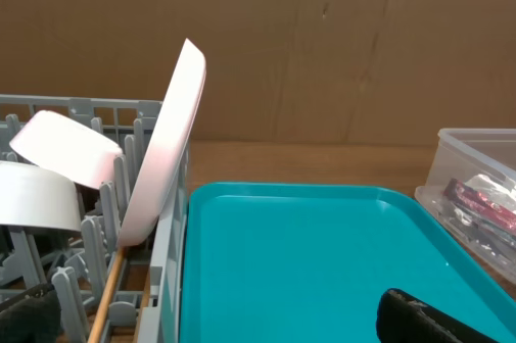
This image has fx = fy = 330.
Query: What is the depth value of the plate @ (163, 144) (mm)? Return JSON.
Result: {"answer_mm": 205}
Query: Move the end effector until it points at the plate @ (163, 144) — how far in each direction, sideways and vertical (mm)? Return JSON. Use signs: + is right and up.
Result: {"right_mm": -35, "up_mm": 4}
